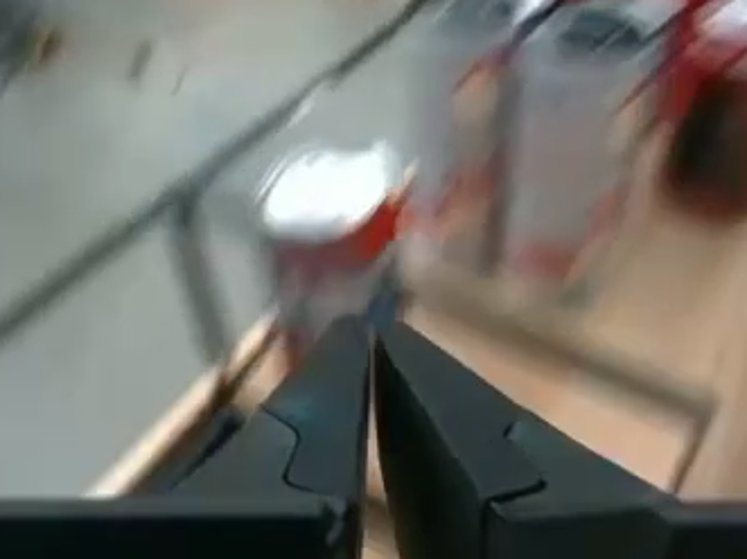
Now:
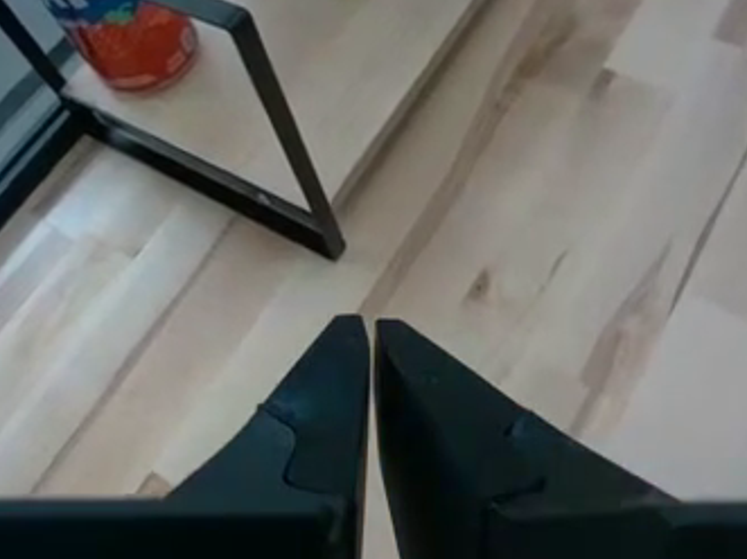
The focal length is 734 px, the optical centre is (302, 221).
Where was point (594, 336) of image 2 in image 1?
out of view
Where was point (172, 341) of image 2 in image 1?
out of view
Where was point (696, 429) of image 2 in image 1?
out of view
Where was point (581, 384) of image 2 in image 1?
out of view
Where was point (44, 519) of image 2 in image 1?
on the gripper
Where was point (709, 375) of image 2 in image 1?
out of view
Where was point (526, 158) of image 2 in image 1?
out of view
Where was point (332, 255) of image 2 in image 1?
out of view
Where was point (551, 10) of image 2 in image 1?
out of view
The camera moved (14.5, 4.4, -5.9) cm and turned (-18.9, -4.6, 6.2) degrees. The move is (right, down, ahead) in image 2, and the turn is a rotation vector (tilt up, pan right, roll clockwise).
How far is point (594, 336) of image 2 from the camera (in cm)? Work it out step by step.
In image 1: out of view, so can't triangulate
Depth by eye: about 34.3 cm
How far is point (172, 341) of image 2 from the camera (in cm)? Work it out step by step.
In image 1: out of view, so can't triangulate
Depth by eye: about 39.2 cm
